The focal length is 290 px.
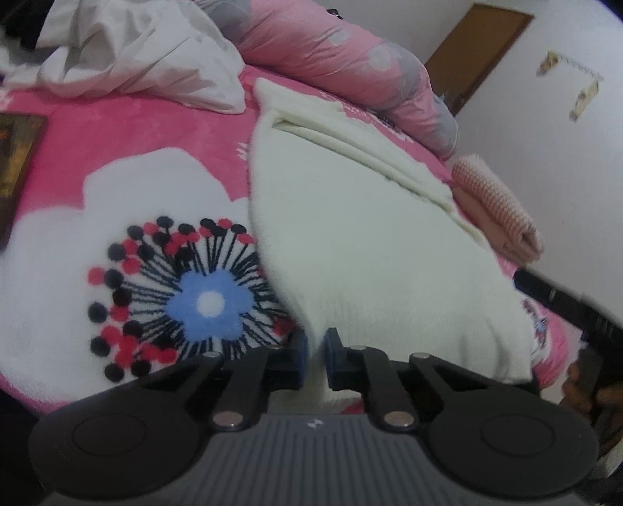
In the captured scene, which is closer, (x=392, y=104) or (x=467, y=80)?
(x=392, y=104)

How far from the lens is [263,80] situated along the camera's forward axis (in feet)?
1.443

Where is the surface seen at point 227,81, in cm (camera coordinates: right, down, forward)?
(-12.3, -26.9, 34.6)

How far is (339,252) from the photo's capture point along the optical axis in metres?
0.221

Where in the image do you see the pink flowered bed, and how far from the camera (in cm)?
(129, 156), 17.5 cm

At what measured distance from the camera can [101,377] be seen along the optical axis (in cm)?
10.3

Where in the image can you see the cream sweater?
(374,249)

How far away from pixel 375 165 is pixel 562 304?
32.3 centimetres

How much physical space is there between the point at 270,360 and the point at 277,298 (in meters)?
0.075

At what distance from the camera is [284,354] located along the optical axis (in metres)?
0.104

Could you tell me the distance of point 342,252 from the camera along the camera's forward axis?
22.3cm

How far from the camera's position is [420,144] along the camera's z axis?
3.406ft

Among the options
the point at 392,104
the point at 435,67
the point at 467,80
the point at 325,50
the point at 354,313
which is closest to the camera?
the point at 354,313

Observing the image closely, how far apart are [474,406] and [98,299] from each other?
15.9 centimetres

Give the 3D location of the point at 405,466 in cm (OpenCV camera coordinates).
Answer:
(1.8, 3.9, 4.5)

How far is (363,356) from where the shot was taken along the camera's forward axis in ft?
0.326

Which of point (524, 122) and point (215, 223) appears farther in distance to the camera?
point (524, 122)

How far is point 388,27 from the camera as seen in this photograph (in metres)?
1.927

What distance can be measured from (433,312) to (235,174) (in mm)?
206
